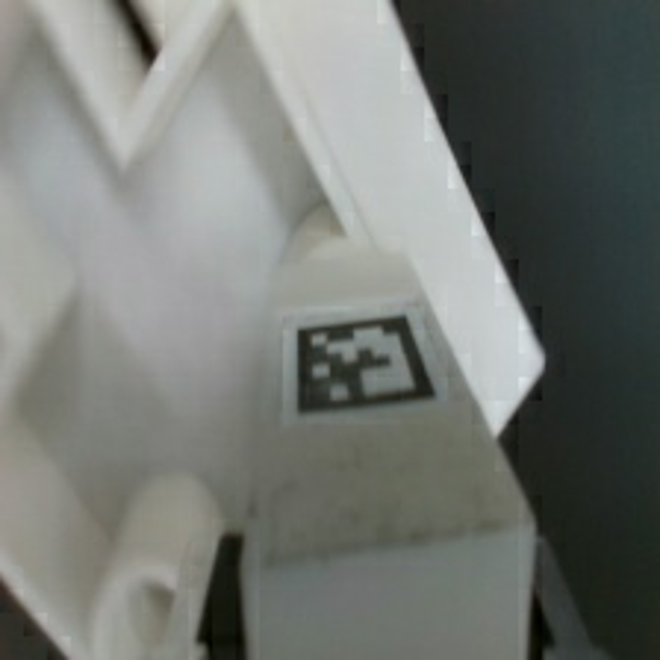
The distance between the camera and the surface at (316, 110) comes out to 0.104 m.
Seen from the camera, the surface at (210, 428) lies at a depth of 0.144 m.
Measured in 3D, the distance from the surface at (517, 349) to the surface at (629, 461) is 0.068 m.
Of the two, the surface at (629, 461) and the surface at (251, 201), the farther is the surface at (629, 461).
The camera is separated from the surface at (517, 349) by 0.118 m.
